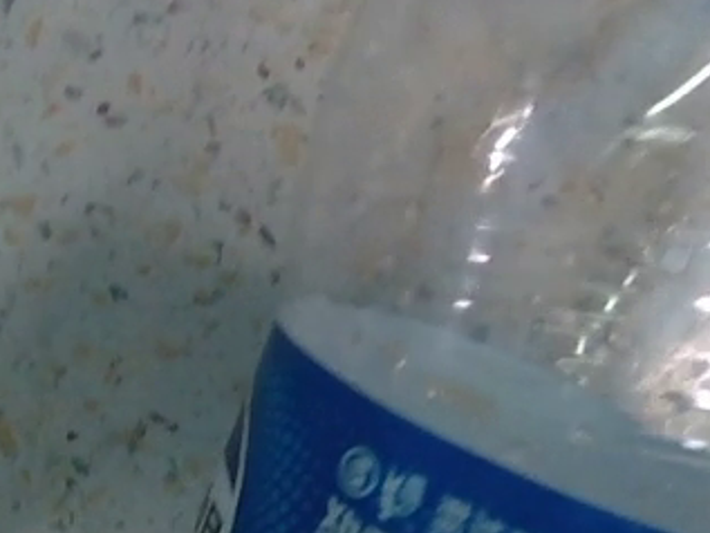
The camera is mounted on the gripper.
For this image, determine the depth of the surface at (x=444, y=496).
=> 2.4 in.
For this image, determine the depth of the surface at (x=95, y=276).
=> 4.5 in.
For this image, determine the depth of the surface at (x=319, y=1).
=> 4.4 in.
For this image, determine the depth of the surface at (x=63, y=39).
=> 4.4 in.
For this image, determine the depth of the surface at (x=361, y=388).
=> 2.5 in.
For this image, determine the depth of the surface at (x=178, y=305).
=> 4.6 in.
